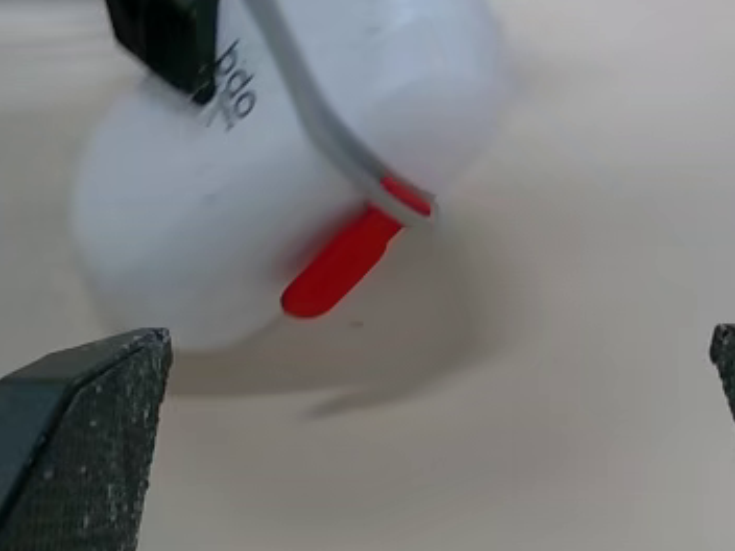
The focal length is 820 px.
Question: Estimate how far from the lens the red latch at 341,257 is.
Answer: 17.2 cm

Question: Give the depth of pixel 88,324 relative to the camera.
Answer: 20.6 cm

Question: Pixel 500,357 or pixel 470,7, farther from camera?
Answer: Pixel 500,357

